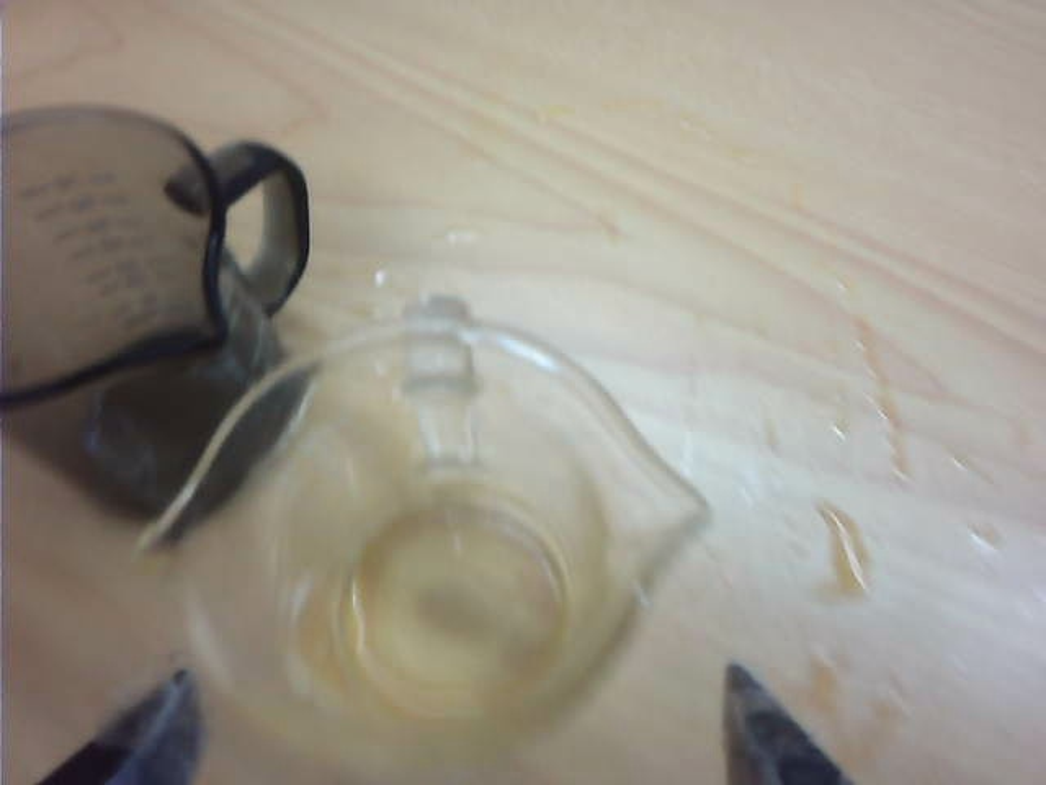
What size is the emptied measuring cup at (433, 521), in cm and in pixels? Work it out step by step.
True size ≈ 9.6 cm
Edges: (245, 711), (582, 373)
Size in the image = √((582 − 245)² + (711 − 373)²) = 477 px
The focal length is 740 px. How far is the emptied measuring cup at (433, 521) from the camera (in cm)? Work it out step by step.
Distance from the camera = focal length × true size / size in the image = 740 × 9.6 / 477 = 14.9 cm
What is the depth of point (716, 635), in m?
0.144
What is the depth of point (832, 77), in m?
0.219
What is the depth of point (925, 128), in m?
0.209
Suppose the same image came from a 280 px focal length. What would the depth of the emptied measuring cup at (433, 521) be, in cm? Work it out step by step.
Distance from the camera = focal length × true size / size in the image = 280 × 9.6 / 477 = 5.6 cm
